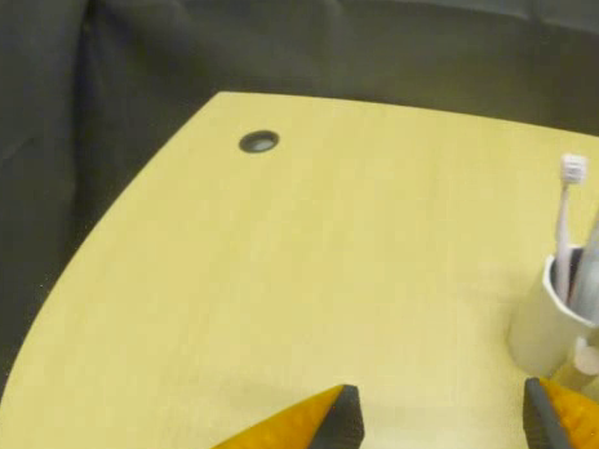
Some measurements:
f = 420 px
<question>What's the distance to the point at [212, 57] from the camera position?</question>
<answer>72.2 centimetres</answer>
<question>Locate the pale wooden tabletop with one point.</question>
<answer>[333, 262]</answer>
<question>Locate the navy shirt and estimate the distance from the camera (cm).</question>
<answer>not visible</answer>
